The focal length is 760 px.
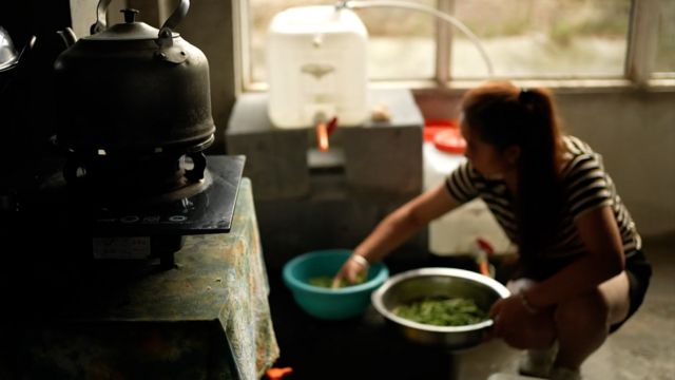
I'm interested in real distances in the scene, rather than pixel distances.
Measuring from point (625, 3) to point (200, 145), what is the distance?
2.76m

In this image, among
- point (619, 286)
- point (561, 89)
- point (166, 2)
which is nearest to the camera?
point (619, 286)

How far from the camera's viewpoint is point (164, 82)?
1586 millimetres

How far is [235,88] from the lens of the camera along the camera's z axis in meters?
3.54

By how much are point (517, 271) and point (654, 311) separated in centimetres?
82

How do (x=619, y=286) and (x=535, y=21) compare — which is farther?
(x=535, y=21)

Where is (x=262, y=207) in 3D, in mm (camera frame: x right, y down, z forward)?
(-328, 76, 3328)

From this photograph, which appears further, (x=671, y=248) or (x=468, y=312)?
(x=671, y=248)

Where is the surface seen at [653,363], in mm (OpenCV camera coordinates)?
(1110, 610, 2686)

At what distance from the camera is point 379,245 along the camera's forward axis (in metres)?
2.68

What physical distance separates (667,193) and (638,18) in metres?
0.87

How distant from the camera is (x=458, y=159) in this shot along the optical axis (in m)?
3.32

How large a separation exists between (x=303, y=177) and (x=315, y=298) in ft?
2.09

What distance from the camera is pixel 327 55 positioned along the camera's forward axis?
3.22m

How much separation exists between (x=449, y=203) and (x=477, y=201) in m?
0.81

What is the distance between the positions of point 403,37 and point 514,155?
3.07 meters

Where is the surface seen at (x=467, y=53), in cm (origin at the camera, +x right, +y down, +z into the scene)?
(83, -87, 487)

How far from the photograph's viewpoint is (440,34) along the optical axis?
11.9ft

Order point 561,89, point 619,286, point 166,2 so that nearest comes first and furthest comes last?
point 619,286 → point 166,2 → point 561,89

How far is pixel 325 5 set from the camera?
3.50 m

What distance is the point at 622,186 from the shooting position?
379 cm

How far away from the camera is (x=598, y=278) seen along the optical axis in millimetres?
2191

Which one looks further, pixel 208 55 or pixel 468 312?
pixel 208 55
